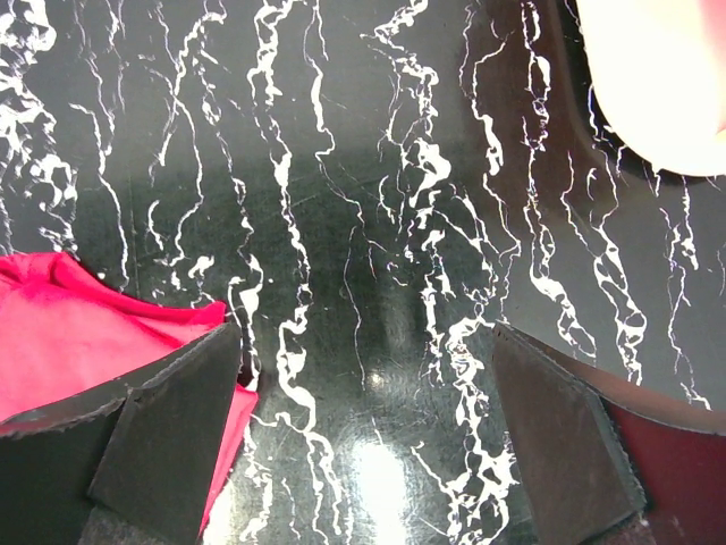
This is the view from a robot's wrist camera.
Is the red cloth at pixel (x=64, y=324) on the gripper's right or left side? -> left
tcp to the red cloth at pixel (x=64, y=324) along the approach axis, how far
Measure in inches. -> 4.0 in
